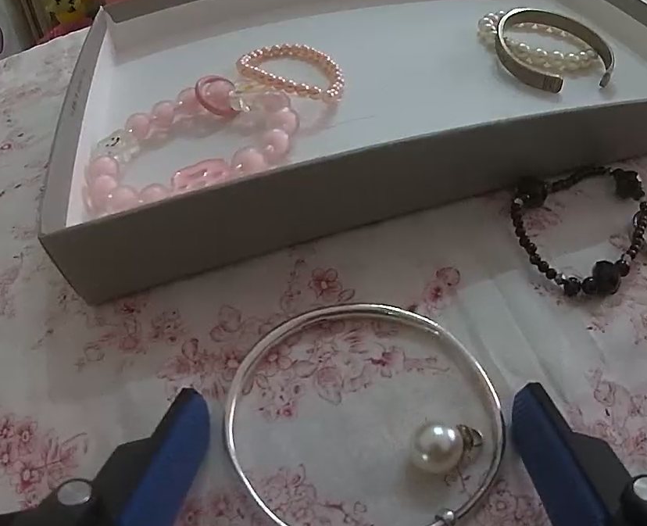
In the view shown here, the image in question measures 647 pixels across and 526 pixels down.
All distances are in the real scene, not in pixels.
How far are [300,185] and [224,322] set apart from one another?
46 millimetres

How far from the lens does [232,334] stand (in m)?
0.137

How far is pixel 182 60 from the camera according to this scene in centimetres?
24.6

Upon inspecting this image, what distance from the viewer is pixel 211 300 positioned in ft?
0.477

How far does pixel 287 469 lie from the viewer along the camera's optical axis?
111mm

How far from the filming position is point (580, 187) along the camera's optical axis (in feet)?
0.541

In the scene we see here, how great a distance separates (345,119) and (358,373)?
4.45 inches

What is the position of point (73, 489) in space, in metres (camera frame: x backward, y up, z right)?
(-0.072, -0.041, -0.047)

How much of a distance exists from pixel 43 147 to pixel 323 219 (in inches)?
6.53

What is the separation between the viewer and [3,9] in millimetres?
1421

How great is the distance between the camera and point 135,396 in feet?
0.415

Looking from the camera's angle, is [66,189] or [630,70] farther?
[630,70]

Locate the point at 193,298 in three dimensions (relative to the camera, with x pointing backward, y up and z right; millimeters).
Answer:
(-146, -11, -41)

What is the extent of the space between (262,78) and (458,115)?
0.085 meters

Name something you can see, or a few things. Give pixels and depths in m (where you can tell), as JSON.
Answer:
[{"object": "silver bangle", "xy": [363, 427]}, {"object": "grey tray", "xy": [363, 190], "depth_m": 0.142}, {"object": "black bead bracelet", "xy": [580, 224]}, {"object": "white pearl bracelet", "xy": [541, 55]}, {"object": "pearl earring", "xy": [436, 445], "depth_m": 0.107}]

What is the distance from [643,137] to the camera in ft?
0.529

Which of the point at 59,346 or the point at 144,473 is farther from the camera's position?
the point at 59,346
